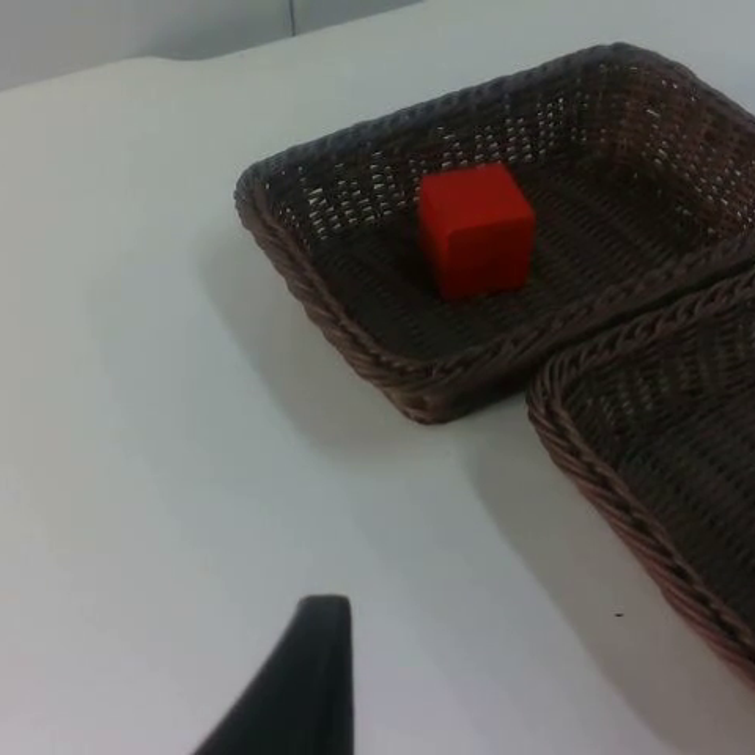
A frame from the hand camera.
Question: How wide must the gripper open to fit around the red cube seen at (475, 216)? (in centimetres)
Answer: 6.3

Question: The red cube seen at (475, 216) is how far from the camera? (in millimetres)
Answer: 506

